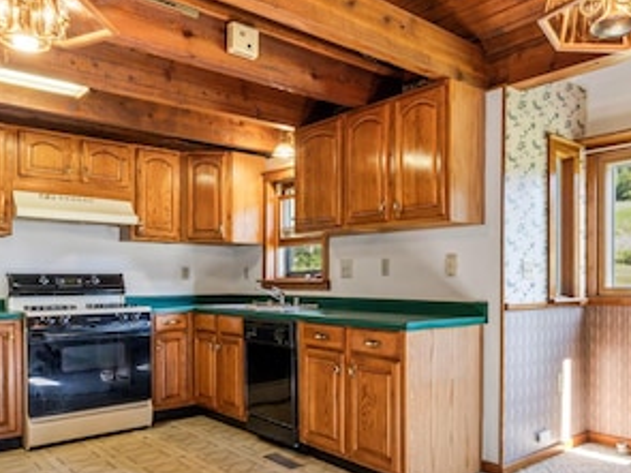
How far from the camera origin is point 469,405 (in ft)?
11.1

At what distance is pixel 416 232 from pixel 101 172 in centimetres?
263

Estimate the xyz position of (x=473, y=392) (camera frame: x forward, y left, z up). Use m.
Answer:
(3.42, -0.96, -0.95)

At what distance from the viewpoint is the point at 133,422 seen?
4.79m

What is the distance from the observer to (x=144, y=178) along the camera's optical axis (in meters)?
5.33

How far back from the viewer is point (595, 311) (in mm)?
3891

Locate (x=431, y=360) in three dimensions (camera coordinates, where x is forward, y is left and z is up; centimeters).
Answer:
(322, -66, -70)

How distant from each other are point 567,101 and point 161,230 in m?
3.42

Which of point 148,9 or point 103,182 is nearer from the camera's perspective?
point 148,9

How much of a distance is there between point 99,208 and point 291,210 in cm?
156

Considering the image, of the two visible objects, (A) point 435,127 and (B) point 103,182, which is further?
(B) point 103,182

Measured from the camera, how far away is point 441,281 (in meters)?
3.77

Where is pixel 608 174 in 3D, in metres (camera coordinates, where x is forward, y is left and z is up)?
(3.94, -2.07, 0.44)

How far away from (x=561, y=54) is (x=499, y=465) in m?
2.36

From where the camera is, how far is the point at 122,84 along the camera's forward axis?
13.0ft

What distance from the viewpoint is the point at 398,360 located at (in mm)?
3125

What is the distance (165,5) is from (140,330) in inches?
103

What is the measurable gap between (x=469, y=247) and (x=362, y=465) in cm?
145

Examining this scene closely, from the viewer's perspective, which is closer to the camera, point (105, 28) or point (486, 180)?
point (105, 28)

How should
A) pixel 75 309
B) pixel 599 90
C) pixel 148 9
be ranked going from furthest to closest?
pixel 75 309 → pixel 599 90 → pixel 148 9

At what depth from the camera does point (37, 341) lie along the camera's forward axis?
14.7 ft

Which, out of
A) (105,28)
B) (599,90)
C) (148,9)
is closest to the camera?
(105,28)

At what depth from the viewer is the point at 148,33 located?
3252mm
